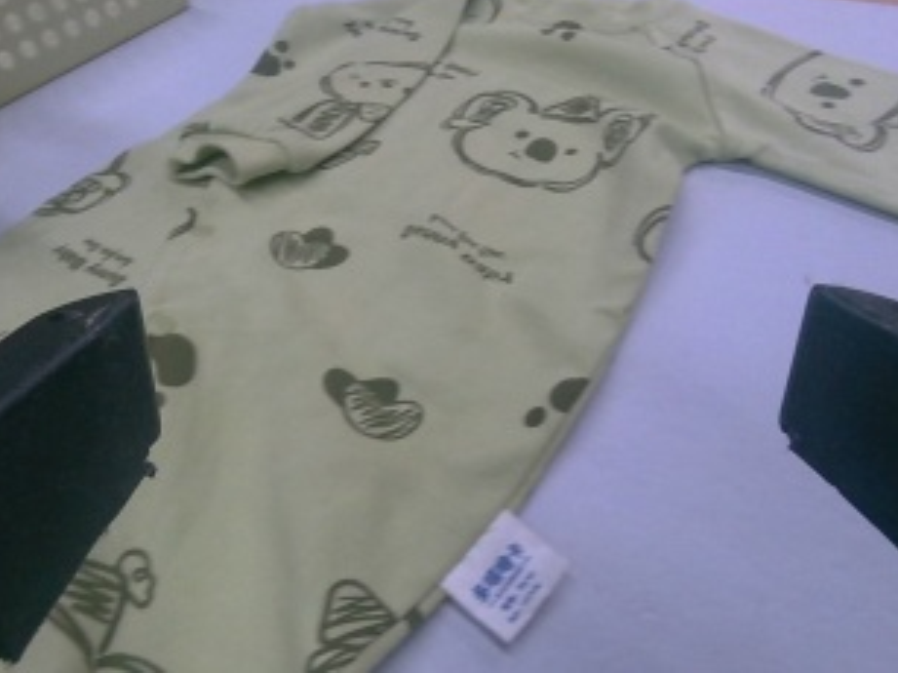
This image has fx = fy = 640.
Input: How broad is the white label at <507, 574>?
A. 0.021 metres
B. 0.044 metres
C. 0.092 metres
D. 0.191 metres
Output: A. 0.021 metres
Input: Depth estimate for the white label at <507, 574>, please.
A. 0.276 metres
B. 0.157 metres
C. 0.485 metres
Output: B. 0.157 metres
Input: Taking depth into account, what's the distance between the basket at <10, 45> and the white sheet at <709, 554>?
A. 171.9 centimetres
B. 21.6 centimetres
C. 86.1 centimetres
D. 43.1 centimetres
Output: D. 43.1 centimetres
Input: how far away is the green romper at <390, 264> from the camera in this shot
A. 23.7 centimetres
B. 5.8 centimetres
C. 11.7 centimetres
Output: A. 23.7 centimetres
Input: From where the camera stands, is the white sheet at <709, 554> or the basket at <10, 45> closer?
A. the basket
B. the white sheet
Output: B. the white sheet
